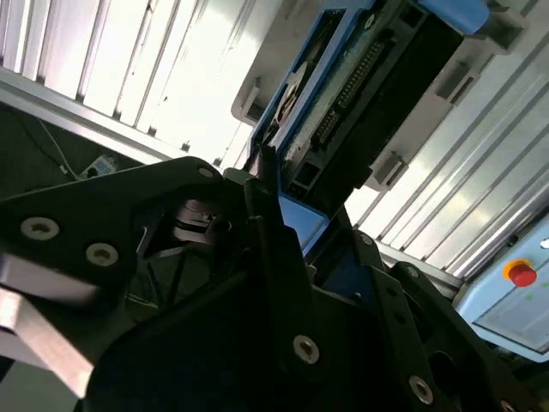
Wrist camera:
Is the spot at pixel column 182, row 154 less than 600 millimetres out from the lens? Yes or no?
Yes
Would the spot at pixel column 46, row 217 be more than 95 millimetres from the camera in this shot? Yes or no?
No
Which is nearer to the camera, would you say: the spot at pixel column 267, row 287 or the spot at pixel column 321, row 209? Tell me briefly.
The closer one is the spot at pixel column 267, row 287.
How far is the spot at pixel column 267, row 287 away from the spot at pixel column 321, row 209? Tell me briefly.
About 54 millimetres apart.
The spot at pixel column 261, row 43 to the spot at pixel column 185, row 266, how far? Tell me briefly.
I get 1198 millimetres.
